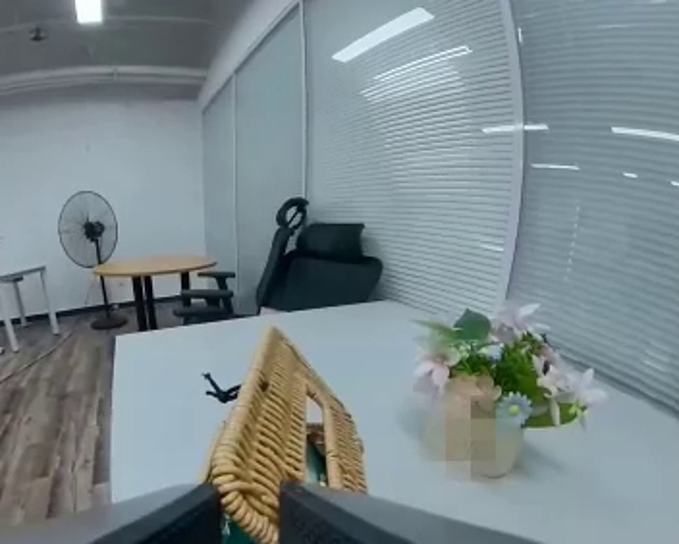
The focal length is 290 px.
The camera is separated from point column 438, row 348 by 349 mm.
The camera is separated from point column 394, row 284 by 1209 mm.
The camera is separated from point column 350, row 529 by 62 mm.
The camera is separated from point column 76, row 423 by 1019 mm.
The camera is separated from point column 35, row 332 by 1981 mm.
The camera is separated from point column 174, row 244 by 3122 mm.
